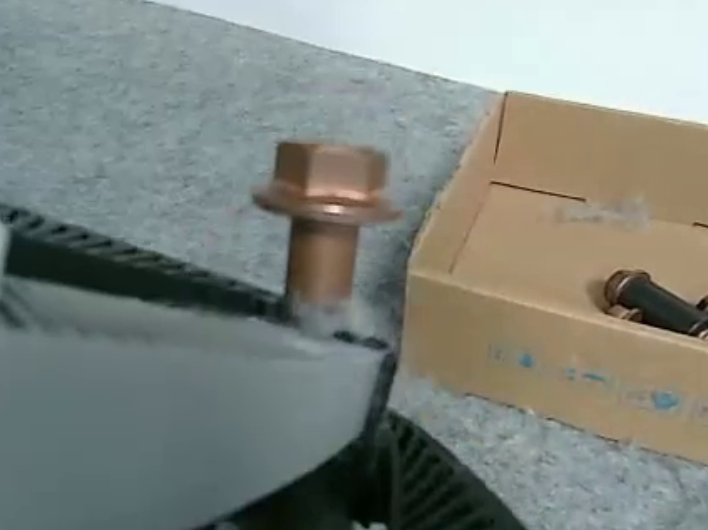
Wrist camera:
Along the viewing axis, the spot at pixel (208, 5) lies beyond the spot at pixel (628, 196) by 21.4 cm.
From the spot at pixel (354, 57) to the spot at pixel (693, 189) it is 26.5 cm.
The spot at pixel (230, 22) appears at a camera distance of 58.6 cm.
In camera coordinates, the spot at pixel (496, 340) has a depth of 25.3 cm.
The camera sees the spot at pixel (354, 57) at a depth of 53.3 cm.
The image puts the spot at pixel (89, 154) at a depth of 41.5 cm.
From the spot at pixel (496, 340) to the spot at pixel (89, 154) it is 26.6 cm.
